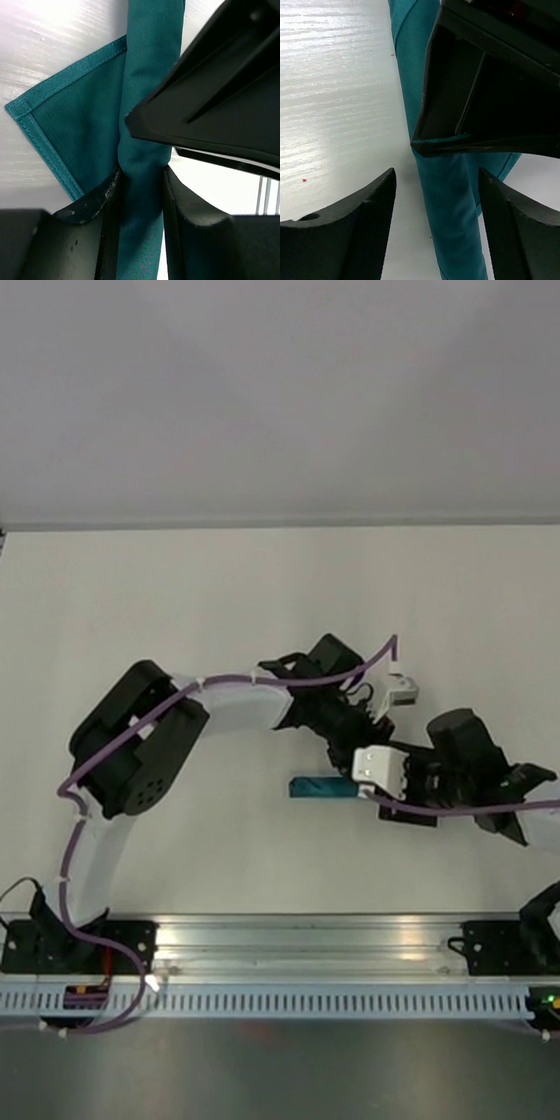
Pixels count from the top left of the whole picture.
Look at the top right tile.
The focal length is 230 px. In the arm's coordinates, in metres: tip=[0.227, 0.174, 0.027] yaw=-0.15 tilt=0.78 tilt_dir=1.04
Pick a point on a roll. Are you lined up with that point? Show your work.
Roll: at (448, 227)
Where the gripper would land if lowered vertically: (435, 172)
Error right in the picture ≈ 0.008 m
Error up in the picture ≈ -0.039 m
Picture right, in the arm's axes = (cos(yaw), sin(yaw)) = (cos(-0.15), sin(-0.15)) = (0.989, -0.149)
Picture up, in the arm's axes = (-sin(yaw), cos(yaw)) = (0.149, 0.989)
Move = error right * picture right + error up * picture up = 0.008 * (0.989, -0.149) + (-0.039) * (0.149, 0.989) = (0.002, -0.040) m
Target = tip + move = (0.227, 0.174) + (0.002, -0.040) = (0.229, 0.134) m
Distance to move = sqrt(0.002^2 + (-0.040)^2) = 0.040 m
Lined up (within 0.02 m)? 0.040 >= 0.02, so no
